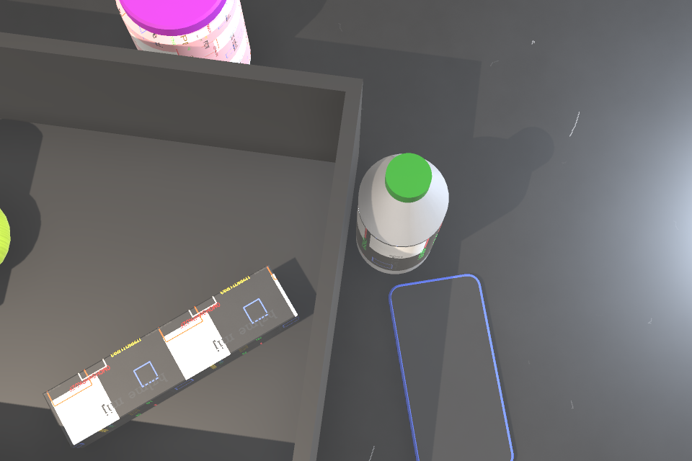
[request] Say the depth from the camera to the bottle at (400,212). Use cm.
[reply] Around 67.8 cm.
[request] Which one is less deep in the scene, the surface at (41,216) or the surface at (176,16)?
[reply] The surface at (176,16).
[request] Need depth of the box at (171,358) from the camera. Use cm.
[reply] Around 76.3 cm.
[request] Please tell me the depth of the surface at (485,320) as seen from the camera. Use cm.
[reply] Around 80.5 cm.
